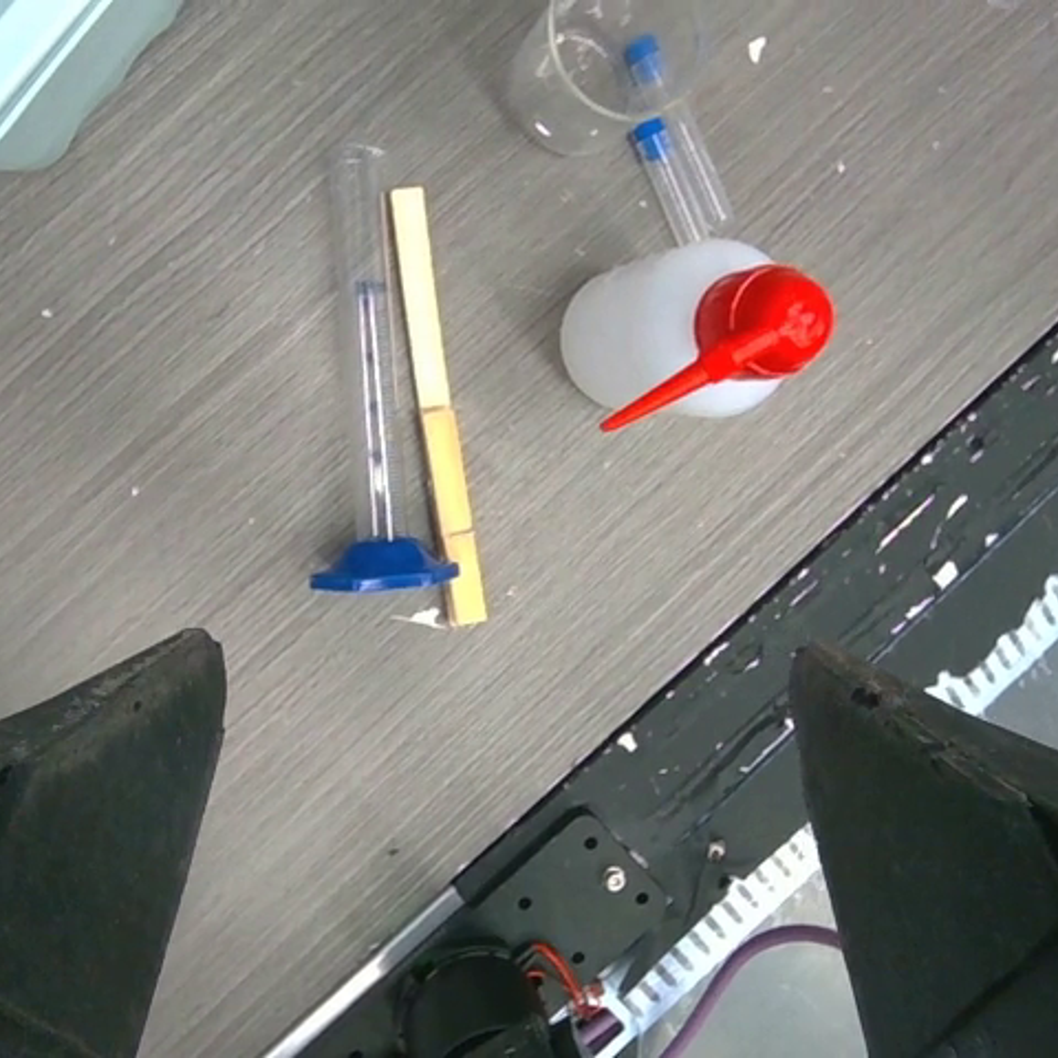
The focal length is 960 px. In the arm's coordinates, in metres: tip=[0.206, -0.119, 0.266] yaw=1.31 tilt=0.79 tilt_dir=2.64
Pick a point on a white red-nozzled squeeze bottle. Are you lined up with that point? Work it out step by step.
White red-nozzled squeeze bottle: pixel (677, 342)
Where the gripper would land if it went straight down: (377, 513)
Error right in the image ~ 0.087 m
Error up in the image ~ 0.061 m
Image right, in the arm's axes = (cos(yaw), sin(yaw)) = (cos(1.31), sin(1.31)) = (0.258, 0.966)
Image up, in the arm's axes = (-sin(yaw), cos(yaw)) = (-0.966, 0.258)
Move = error right * image right + error up * image up = 0.087 * (0.258, 0.966) + 0.061 * (-0.966, 0.258) = (-0.036, 0.100) m
New position = tip + move = (0.206, -0.119) + (-0.036, 0.100) = (0.170, -0.019) m
Distance to move = sqrt((-0.036)**2 + 0.100**2) = 0.106 m
Lined up (within 0.02 m)? 0.106 >= 0.02, so no
